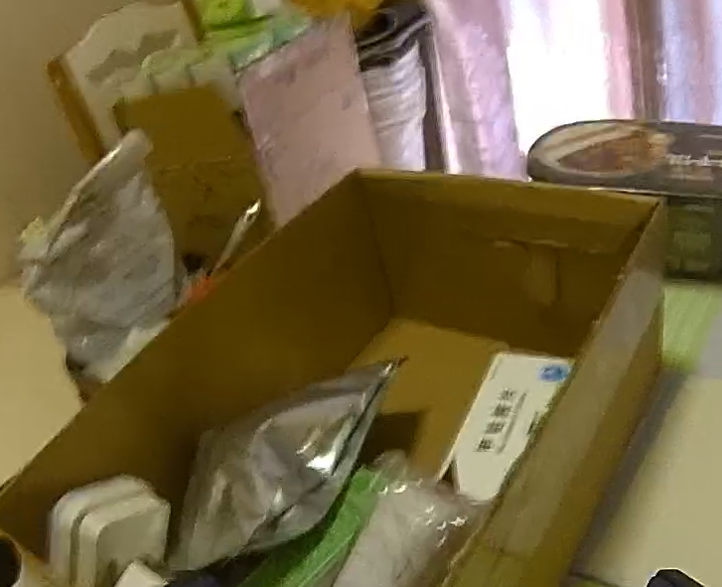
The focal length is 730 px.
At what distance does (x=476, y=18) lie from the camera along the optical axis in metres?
1.586

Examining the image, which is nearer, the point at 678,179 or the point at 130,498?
the point at 130,498

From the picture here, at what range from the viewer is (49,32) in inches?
61.29

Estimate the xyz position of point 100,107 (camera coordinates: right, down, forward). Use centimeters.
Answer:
(-48.2, -35.3, 128.6)

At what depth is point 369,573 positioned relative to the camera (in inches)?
11.77

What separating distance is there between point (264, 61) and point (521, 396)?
2.808 feet

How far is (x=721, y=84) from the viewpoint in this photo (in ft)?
4.479

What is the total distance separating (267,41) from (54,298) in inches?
20.91

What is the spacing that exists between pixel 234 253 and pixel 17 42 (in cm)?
82.6

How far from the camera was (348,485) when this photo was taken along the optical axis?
36.1 cm

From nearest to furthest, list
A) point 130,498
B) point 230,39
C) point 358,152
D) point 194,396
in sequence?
point 130,498, point 194,396, point 230,39, point 358,152

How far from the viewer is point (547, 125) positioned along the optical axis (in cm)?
162.9

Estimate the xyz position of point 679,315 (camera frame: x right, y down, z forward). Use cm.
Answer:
(22.9, 1.1, 49.9)

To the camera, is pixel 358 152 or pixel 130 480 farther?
pixel 358 152

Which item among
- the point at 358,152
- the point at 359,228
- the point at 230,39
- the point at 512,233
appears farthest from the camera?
the point at 358,152

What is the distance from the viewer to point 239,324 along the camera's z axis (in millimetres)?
425

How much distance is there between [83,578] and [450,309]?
316 millimetres

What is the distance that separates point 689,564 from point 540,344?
19.6cm

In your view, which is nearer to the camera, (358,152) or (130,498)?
(130,498)

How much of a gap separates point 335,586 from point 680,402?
0.254 metres

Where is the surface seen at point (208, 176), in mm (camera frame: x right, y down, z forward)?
(-247, -193, 1172)

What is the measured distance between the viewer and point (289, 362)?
469mm

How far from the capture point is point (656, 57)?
1.382m
